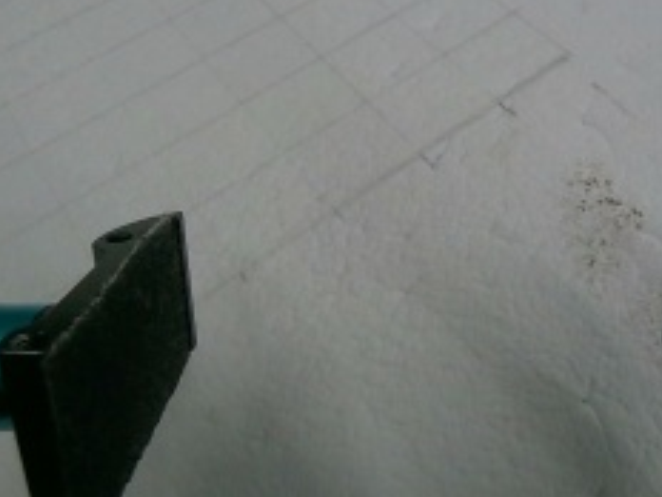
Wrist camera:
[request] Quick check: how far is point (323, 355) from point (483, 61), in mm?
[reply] 83
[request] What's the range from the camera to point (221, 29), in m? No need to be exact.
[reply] 0.16
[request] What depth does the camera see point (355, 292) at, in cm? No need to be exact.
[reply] 12
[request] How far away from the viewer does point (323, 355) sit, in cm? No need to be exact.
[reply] 12
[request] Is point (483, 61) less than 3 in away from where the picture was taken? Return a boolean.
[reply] false
